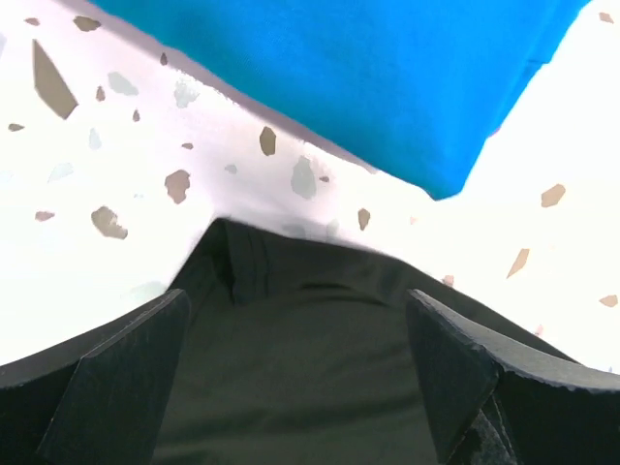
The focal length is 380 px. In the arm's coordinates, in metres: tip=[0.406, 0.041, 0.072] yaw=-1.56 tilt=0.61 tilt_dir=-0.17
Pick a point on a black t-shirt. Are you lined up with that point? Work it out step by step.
Black t-shirt: pixel (291, 320)
Spot straight below the gripper: (285, 254)
Gap right in the image ≈ 0.004 m
Gap up in the image ≈ -0.040 m
Image right, in the arm's axes = (cos(yaw), sin(yaw)) = (cos(-1.56), sin(-1.56)) = (0.011, -1.000)
Image up, in the arm's axes = (-sin(yaw), cos(yaw)) = (1.000, 0.011)
Move = gap right × image right + gap up × image up = 0.004 × (0.011, -1.000) + (-0.040) × (1.000, 0.011) = (-0.040, -0.004) m
New position = tip + move = (0.406, 0.041) + (-0.040, -0.004) = (0.366, 0.037) m
Distance to move = √((-0.040)² + (-0.004)²) = 0.040 m
Lined up (within 0.02 m)? 0.040 ≥ 0.02, so no
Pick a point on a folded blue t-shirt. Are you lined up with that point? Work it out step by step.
Folded blue t-shirt: pixel (368, 77)
Spot straight below the gripper: (285, 254)
Gap right in the image ≈ 0.023 m
Gap up in the image ≈ 0.080 m
Image right, in the arm's axes = (cos(yaw), sin(yaw)) = (cos(-1.56), sin(-1.56)) = (0.011, -1.000)
Image up, in the arm's axes = (-sin(yaw), cos(yaw)) = (1.000, 0.011)
Move = gap right × image right + gap up × image up = 0.023 × (0.011, -1.000) + 0.080 × (1.000, 0.011) = (0.080, -0.022) m
New position = tip + move = (0.406, 0.041) + (0.080, -0.022) = (0.486, 0.019) m
Distance to move = √(0.080² + (-0.022)²) = 0.083 m
Lined up (within 0.02 m)? 0.083 ≥ 0.02, so no
